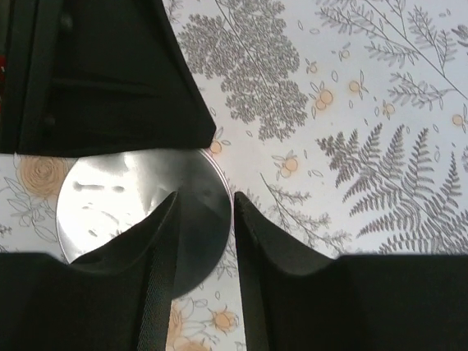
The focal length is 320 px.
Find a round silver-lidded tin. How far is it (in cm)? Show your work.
Pixel: (109, 192)
Edge pixels: (64, 181), (227, 236)
Apparent size = √((227 − 64)² + (236 − 181)²) = 172 px
Real size ≈ 8.1 cm
Depth = focal length × real size ÷ apparent size = 320 × 8.1 ÷ 172 = 15.1 cm
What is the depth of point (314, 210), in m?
0.254
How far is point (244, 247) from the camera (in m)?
0.098
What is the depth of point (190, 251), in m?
0.151
